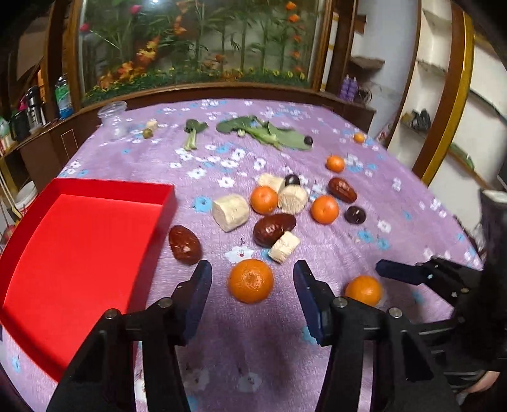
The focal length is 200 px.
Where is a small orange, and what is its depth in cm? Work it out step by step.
Location: (250, 279)
Edge pixels: (229, 274), (272, 287)
Span in pixels = sqrt((272 - 229)^2 + (287 - 274)^2) = 45 px
True span ≈ 3.5 cm
Depth = focal length * true span / span in pixels = 200 * 3.5 / 45 = 15.6 cm
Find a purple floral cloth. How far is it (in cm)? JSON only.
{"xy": [254, 357], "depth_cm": 12.2}
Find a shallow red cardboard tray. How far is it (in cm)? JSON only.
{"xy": [90, 275], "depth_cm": 14.1}
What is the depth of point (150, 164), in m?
0.291
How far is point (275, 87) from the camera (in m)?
1.165
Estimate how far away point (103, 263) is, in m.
0.155
